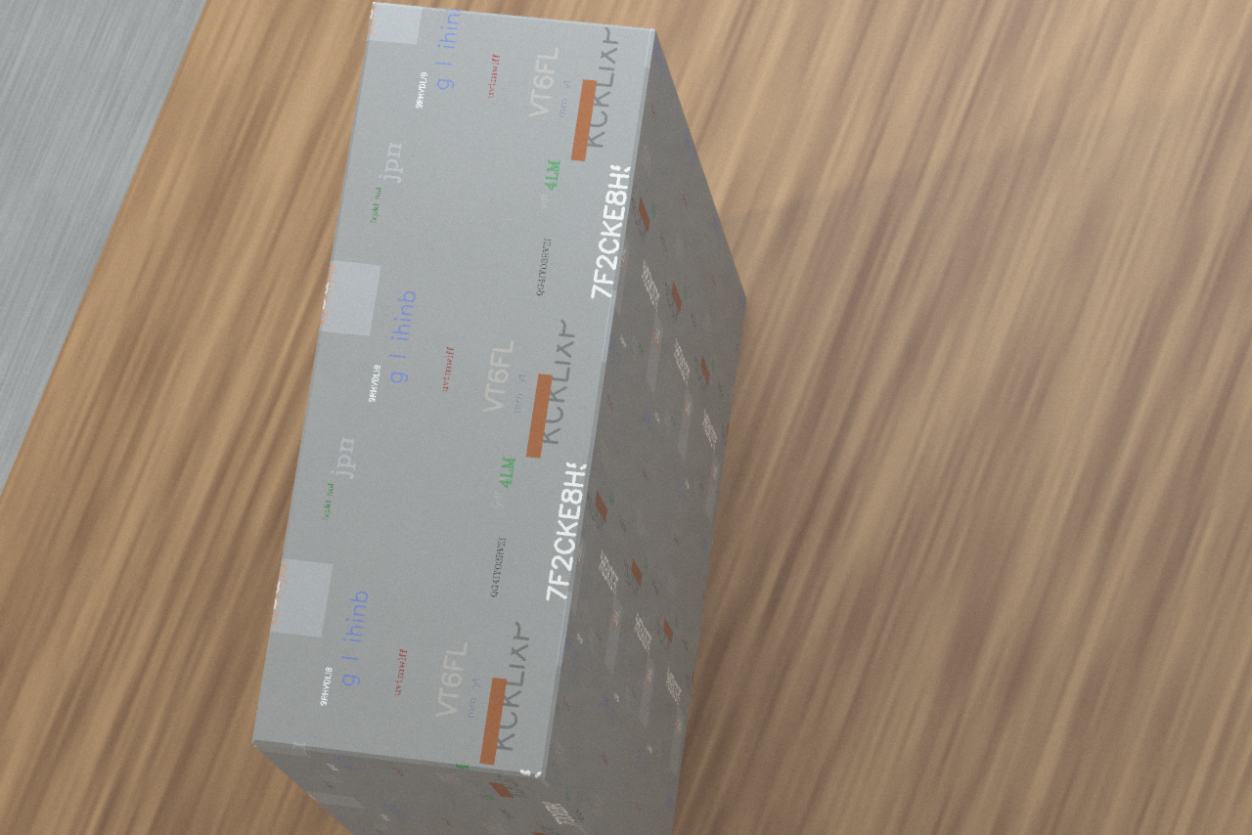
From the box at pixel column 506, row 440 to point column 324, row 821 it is 9.0 in.
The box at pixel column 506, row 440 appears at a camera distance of 36.9 in.
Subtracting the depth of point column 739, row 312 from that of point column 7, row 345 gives 26.4 in.
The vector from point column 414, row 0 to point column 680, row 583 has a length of 7.6 in.
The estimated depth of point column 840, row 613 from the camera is 44.7 in.
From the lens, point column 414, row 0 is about 46.9 in away.
